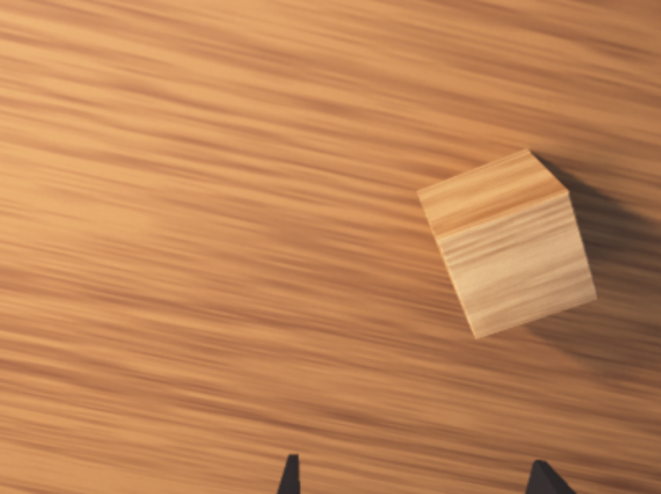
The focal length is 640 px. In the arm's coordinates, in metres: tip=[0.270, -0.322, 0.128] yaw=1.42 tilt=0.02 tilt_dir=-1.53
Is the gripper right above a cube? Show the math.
Cube: at (510, 243)
Spot straight below the gripper: (361, 220)
Gap right in the image: about 0.044 m
Gap up in the image: about 0.014 m, ignoring height (the point only appears below the landing spot because of the viewpoint)
Image right, in the arm's axes = (cos(yaw), sin(yaw)) = (cos(1.42), sin(1.42)) = (0.150, 0.989)
Image up, in the arm's axes = (-sin(yaw), cos(yaw)) = (-0.989, 0.150)
Move = gap right * image right + gap up * image up = 0.044 * (0.150, 0.989) + 0.014 * (-0.989, 0.150) = (-0.007, 0.046) m
Target = tip + move = (0.270, -0.322) + (-0.007, 0.046) = (0.263, -0.276) m
Distance to move = sqrt((-0.007)^2 + 0.046^2) = 0.047 m
Lined up (within 0.02 m)? 0.047 >= 0.02, so no
